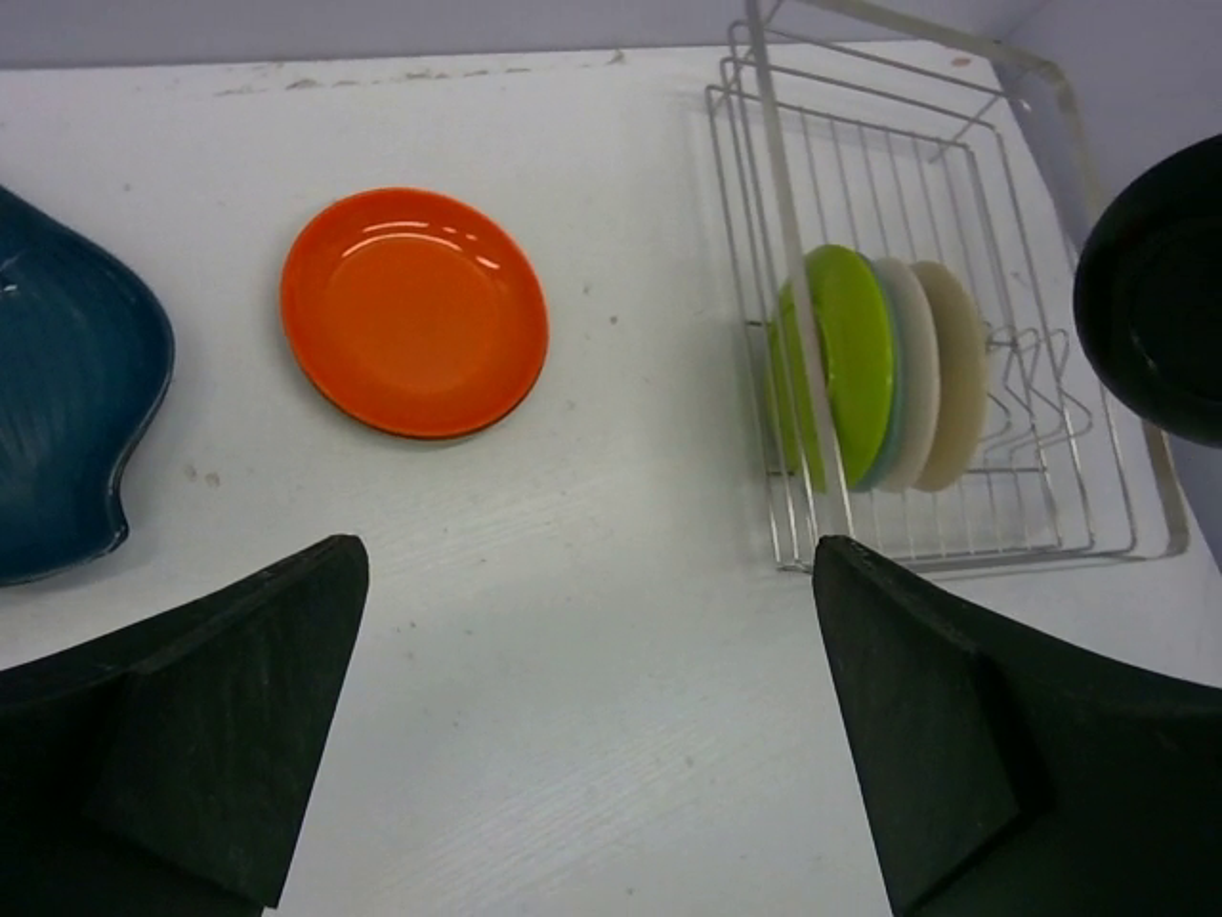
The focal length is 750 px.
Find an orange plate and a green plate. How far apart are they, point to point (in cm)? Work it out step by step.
Orange plate: at (413, 314), depth ≈ 43.6 cm
Green plate: at (846, 295), depth ≈ 41.5 cm
Difference in the image plane ≈ 24.7 cm
Depth difference = 43.6 − 41.5 = 2.1 cm
Straight-line distance = √(difference in the image plane² + depth difference²) = √(24.7² + 2.1²) = 24.8 cm
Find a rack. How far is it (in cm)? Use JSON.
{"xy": [871, 151], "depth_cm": 64.7}
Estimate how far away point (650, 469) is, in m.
0.487
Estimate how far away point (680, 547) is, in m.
0.482
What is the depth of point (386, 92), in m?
0.475
